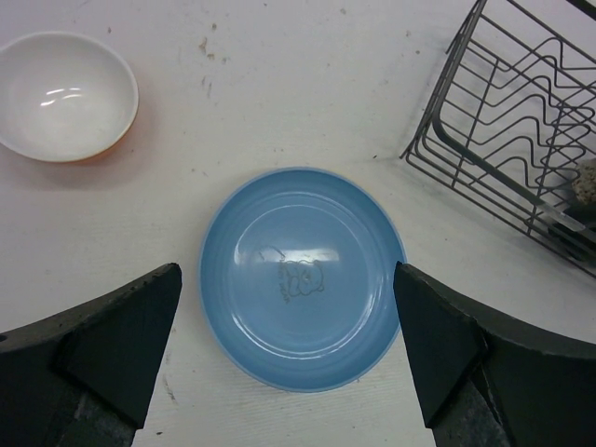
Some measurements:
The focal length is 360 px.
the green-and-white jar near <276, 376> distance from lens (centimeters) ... No green-and-white jar visible
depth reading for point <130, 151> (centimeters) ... 35
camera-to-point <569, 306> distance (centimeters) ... 44
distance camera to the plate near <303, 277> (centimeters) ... 34
